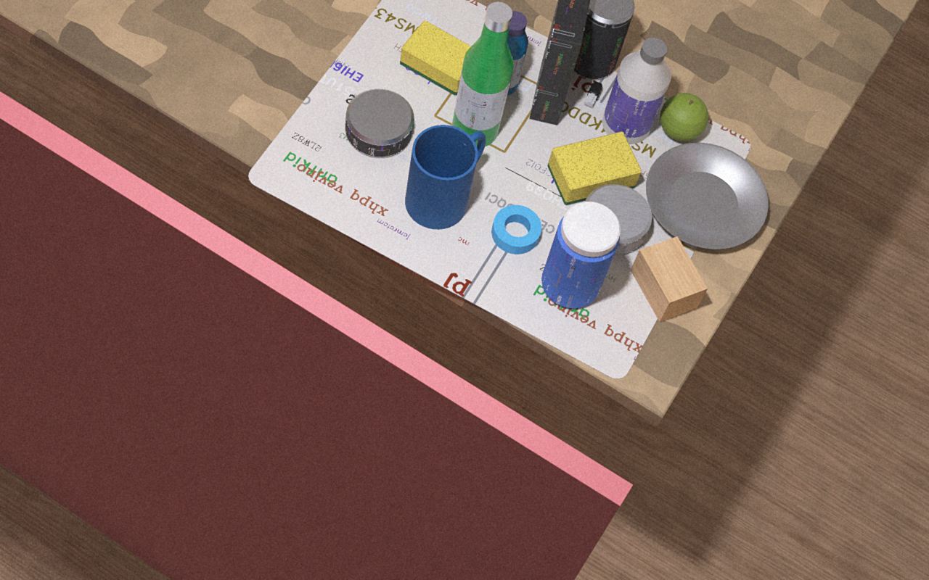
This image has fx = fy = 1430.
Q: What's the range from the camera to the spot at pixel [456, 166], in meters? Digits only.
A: 1.74
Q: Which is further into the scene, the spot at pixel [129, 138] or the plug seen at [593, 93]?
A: spot at pixel [129, 138]
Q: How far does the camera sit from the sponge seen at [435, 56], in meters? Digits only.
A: 1.82
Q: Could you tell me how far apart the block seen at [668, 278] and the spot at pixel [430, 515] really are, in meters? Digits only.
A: 0.52
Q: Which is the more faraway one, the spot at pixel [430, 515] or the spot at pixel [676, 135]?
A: spot at pixel [676, 135]
